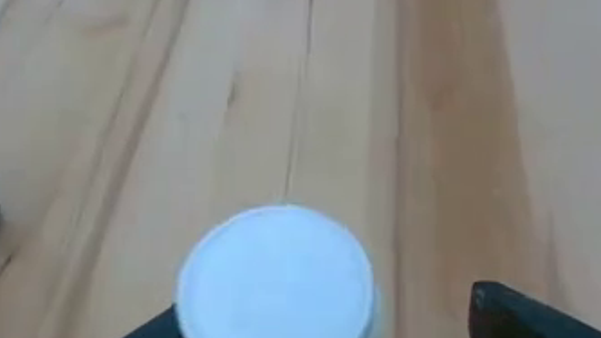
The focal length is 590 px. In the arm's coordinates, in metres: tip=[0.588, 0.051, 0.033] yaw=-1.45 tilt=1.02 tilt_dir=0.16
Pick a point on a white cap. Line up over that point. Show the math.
White cap: pixel (275, 311)
Where the gripper would land: (346, 310)
Offset right in the picture ≈ -0.010 m
Offset up in the picture ≈ -0.017 m
Picture right, in the arm's axes = (cos(yaw), sin(yaw)) = (cos(-1.45), sin(-1.45)) = (0.121, -0.993)
Picture up, in the arm's axes = (-sin(yaw), cos(yaw)) = (0.993, 0.121)
Move = offset right · picture right + offset up · picture up = -0.010 · (0.121, -0.993) + (-0.017) · (0.993, 0.121) = (-0.018, 0.008) m
Target = tip + move = (0.588, 0.051) + (-0.018, 0.008) = (0.570, 0.059) m
Length of the move = √((-0.018)² + 0.008²) = 0.01970 m
Lined up before moving (within 0.02 m)? 0.01970 < 0.02, so yes
